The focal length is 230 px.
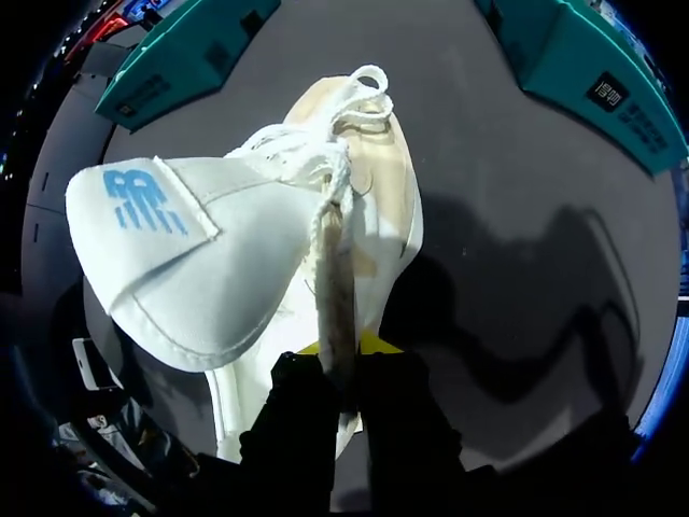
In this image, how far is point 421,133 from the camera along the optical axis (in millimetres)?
175

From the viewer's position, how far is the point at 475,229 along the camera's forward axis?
0.160m

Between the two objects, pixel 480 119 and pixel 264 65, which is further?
pixel 264 65

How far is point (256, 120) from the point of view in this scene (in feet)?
0.698

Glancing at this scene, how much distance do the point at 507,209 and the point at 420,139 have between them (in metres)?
0.096

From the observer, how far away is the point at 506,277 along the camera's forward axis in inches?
5.94

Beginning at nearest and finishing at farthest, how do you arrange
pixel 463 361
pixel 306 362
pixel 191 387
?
pixel 306 362, pixel 463 361, pixel 191 387

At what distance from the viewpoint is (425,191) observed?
0.560 feet

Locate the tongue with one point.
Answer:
[163,215]

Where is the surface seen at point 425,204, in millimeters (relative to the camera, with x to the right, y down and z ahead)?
(62, -35, 170)

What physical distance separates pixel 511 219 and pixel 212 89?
41.9 cm

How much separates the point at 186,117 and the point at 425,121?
344 mm

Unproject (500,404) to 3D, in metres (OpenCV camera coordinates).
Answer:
(0.142, 0.144, 0.138)

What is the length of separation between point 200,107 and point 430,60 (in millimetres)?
322

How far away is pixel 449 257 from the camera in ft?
0.534

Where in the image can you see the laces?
(324, 151)

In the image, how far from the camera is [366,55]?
7.65 inches

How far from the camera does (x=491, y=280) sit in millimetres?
154

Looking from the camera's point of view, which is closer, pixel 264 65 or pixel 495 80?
pixel 495 80
